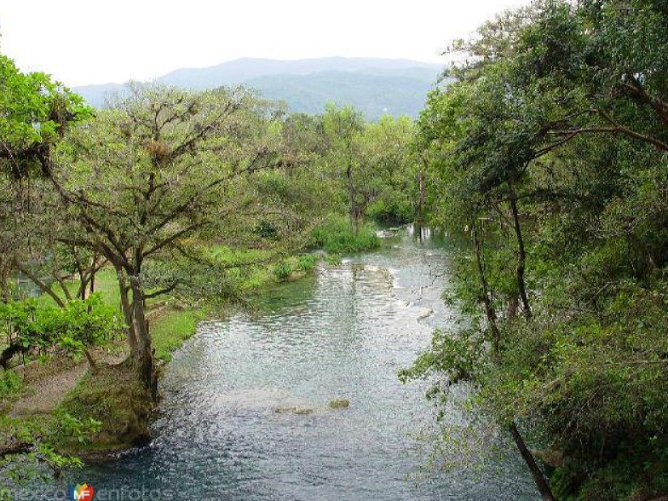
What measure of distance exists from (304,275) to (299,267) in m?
0.93

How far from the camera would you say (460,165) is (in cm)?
1606

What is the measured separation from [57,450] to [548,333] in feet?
56.5

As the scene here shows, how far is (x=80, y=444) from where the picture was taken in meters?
22.0

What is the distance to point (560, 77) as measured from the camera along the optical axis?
14.9 metres

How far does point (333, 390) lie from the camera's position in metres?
27.4

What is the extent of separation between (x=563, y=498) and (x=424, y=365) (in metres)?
5.63

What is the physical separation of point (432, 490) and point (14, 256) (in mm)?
16618

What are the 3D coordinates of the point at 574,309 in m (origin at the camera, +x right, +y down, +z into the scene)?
(5.52, 1.36, 13.36)

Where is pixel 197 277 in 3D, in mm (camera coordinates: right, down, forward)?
(-5439, 1067, 23145)

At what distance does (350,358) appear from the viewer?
31.4m

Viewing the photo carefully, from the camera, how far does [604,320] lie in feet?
42.5

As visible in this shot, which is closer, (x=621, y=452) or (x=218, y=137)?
(x=621, y=452)

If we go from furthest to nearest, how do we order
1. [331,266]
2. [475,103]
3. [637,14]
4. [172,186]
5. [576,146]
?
[331,266] > [172,186] > [576,146] > [475,103] > [637,14]

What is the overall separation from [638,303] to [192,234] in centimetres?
1779

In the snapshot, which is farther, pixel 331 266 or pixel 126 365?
pixel 331 266

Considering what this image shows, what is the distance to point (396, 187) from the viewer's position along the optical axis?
7585cm

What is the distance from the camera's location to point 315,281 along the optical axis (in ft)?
164

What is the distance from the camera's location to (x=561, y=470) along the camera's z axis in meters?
18.1

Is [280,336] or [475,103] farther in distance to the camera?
[280,336]

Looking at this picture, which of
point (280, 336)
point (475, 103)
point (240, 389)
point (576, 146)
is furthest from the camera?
point (280, 336)

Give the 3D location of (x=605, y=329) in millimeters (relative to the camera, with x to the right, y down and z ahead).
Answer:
(5544, 1610, 11902)

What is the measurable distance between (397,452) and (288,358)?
11.1 metres
